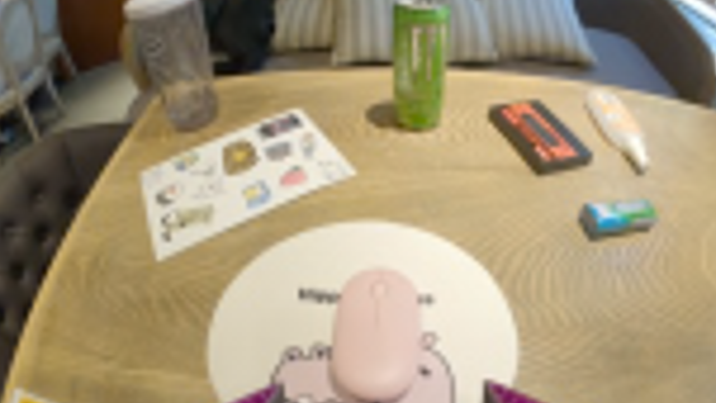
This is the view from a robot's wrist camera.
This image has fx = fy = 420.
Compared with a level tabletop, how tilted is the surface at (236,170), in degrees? 1
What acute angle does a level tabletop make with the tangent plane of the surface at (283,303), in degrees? 1
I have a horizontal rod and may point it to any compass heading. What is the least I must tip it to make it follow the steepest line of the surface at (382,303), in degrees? 12
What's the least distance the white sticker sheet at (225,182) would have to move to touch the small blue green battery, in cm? 22.8
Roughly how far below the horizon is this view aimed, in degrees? 45
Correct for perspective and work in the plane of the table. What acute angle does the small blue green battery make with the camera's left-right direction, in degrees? 1
